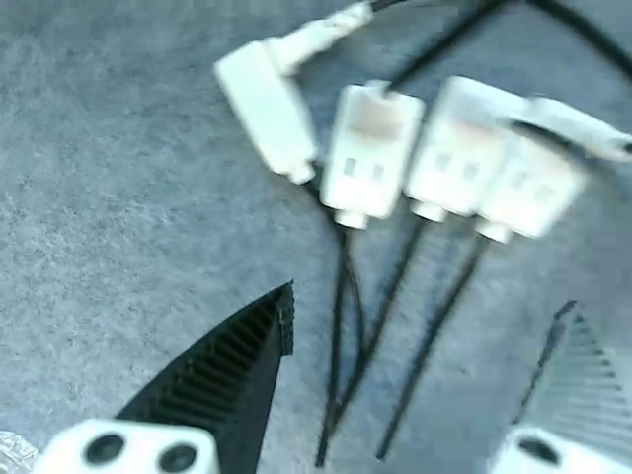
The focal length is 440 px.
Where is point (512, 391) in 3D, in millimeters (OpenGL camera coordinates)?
(100, -77, -226)

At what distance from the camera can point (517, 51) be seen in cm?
18.4

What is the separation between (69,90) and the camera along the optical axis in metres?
0.22

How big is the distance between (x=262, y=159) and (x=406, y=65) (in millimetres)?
78

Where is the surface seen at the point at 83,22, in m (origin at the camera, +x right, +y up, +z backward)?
(-0.109, 0.103, -0.211)

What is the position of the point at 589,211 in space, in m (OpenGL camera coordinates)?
(0.121, 0.012, -0.197)

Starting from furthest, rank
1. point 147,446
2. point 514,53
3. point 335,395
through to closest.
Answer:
point 335,395
point 514,53
point 147,446

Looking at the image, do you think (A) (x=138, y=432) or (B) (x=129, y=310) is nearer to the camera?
(A) (x=138, y=432)

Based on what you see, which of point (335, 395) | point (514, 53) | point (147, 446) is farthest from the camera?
point (335, 395)

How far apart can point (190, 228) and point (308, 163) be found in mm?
76

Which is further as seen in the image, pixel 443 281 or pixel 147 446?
pixel 443 281

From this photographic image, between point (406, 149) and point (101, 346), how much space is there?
20.1cm

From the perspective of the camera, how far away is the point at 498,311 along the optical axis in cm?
21.7

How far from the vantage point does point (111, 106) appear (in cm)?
22.0

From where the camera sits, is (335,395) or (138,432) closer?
(138,432)

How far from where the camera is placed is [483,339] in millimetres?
222

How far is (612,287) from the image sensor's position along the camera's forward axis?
8.03 inches

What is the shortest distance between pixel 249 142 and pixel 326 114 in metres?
0.04

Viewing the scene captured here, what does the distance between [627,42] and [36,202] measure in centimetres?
28.6

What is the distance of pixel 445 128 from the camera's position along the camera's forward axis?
0.18m

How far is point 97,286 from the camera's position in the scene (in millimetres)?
247

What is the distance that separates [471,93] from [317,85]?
0.07m

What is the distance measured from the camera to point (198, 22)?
8.01 inches
